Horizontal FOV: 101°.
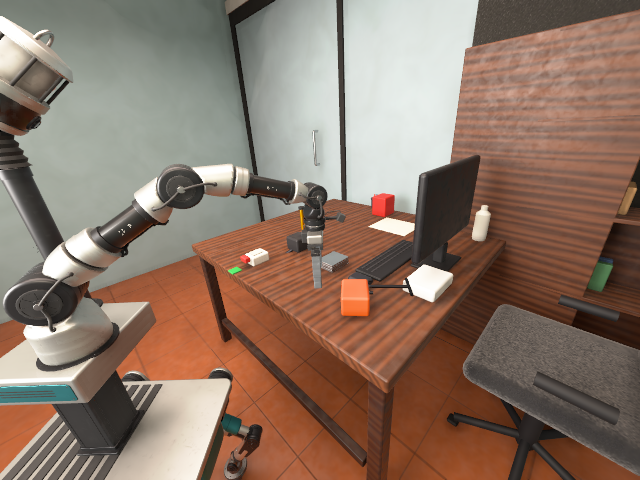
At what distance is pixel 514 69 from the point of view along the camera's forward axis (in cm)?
117.7

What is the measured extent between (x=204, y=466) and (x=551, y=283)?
1.658m

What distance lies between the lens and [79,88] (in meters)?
2.233

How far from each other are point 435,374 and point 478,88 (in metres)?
1.573

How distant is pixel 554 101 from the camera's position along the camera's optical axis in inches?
44.09

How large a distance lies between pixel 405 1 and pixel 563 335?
2000 mm

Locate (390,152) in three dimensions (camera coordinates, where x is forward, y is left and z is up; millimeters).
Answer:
(2027, -543, 674)

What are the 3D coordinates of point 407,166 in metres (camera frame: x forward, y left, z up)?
(1.965, -0.654, 0.549)

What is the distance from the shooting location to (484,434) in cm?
125.8

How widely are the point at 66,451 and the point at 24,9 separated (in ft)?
9.750

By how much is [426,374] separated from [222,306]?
53.96 inches

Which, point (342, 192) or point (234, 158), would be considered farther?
point (234, 158)

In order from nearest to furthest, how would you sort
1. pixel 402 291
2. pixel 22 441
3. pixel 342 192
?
pixel 402 291 < pixel 22 441 < pixel 342 192

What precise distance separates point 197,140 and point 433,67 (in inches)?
97.86

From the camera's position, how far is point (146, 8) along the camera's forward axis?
2.403 m

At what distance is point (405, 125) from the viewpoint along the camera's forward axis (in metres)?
1.878

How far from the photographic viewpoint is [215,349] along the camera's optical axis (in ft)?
6.064

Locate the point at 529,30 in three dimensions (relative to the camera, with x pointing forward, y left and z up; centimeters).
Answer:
(126.1, -100.5, 100.5)

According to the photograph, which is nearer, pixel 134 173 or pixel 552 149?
pixel 552 149

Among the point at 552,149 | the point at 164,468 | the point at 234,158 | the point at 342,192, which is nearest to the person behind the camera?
the point at 164,468

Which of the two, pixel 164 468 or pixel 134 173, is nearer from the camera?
pixel 164 468

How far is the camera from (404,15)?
1660mm

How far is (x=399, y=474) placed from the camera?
3.725ft
